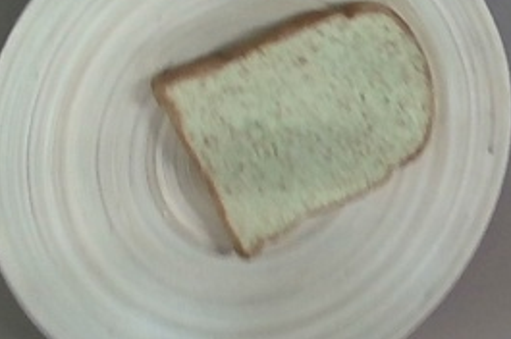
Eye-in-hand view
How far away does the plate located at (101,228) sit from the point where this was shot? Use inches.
16.2 inches
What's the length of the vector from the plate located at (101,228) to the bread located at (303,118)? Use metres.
0.127 metres
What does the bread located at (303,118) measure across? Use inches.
5.6 inches
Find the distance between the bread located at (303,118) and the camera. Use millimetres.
420 millimetres
